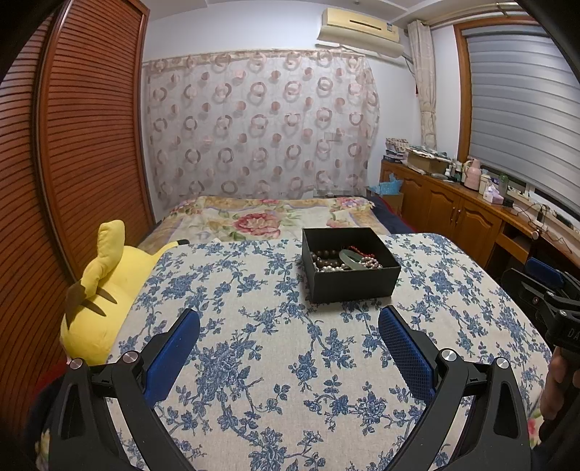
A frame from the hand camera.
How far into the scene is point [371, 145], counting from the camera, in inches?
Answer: about 80.2 inches
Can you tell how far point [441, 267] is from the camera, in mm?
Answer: about 380 millimetres
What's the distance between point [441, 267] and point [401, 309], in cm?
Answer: about 17.8 centimetres
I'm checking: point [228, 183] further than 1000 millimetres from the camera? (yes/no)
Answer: yes
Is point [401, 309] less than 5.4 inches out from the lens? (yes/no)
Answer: no
